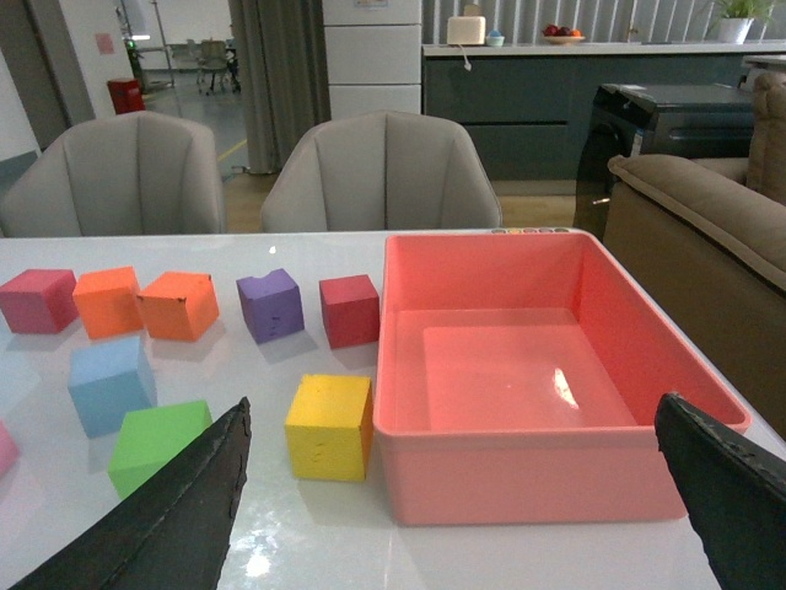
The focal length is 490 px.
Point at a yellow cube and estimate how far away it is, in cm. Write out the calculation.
Location: (329, 424)
Edges: (329, 375), (329, 479)
Apparent size = 479 - 375 = 104 px
Real size ≈ 8.5 cm
Distance from the camera = focal length * real size / apparent size = 490 * 8.5 / 104 = 40.0 cm
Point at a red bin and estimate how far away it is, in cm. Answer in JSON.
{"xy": [528, 475], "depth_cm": 32.8}
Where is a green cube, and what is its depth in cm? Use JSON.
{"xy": [157, 443], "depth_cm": 35.8}
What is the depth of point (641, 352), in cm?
44.5
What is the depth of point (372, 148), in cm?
104.8
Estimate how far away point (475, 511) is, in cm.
35.3
